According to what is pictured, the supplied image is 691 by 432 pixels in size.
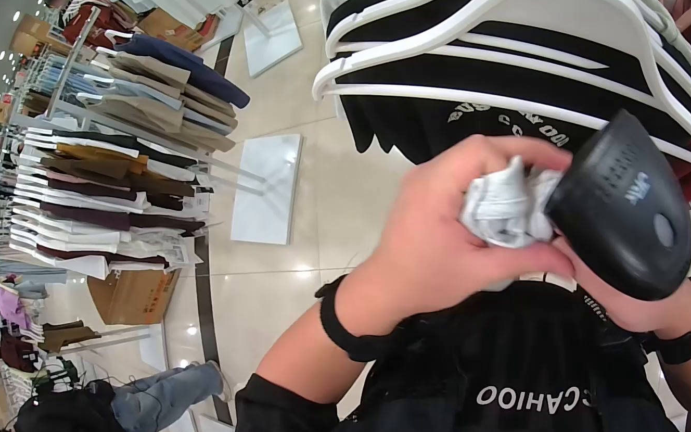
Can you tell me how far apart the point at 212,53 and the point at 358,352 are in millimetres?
2513

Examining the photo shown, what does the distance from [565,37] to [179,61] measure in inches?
40.12

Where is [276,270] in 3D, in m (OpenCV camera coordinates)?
(-0.352, 0.265, 1.560)

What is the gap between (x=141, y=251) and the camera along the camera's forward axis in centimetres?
81.1

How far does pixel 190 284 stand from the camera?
1.810 metres

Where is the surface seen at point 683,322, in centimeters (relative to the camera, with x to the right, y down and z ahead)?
(23.9, 7.1, 12.1)

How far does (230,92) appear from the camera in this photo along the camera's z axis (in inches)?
45.00

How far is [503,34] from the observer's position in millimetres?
210

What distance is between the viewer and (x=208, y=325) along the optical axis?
5.620 feet

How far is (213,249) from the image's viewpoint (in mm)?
1739

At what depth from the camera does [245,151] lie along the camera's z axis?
171.4cm

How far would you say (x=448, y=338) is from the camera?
0.289 metres

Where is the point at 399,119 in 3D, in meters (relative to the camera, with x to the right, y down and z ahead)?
(0.072, -0.138, 0.439)

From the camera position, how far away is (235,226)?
167.7cm
